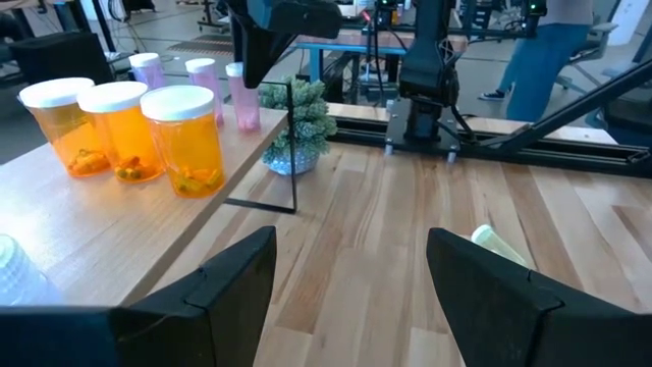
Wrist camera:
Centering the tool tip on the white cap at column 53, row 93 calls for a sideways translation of 20.9 cm left.
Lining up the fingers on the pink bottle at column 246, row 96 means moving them 8.8 cm left and 2.9 cm up.
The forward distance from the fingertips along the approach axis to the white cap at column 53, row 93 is 14.7 cm.
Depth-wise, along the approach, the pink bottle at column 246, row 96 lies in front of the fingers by 22.3 cm.
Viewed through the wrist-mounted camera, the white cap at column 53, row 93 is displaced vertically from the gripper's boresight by 3.8 cm up.
